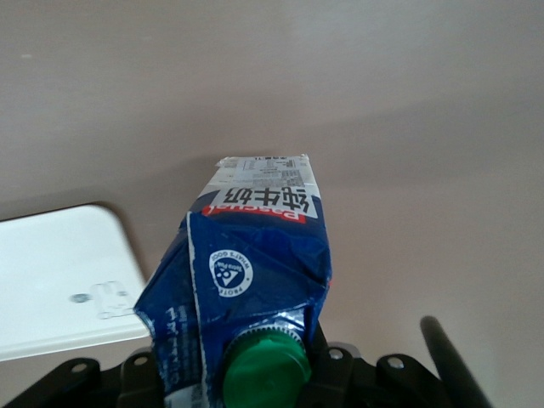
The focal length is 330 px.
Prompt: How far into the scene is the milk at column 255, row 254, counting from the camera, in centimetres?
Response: 12.2 cm

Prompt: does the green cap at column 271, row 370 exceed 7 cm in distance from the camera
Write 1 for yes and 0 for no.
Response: 1

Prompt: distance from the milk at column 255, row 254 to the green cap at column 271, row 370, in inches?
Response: 1.5 in

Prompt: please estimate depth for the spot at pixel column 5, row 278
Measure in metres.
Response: 0.459 m

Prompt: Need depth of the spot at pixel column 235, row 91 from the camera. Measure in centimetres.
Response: 37.1 cm

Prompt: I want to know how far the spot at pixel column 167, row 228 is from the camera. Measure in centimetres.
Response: 43.5 cm

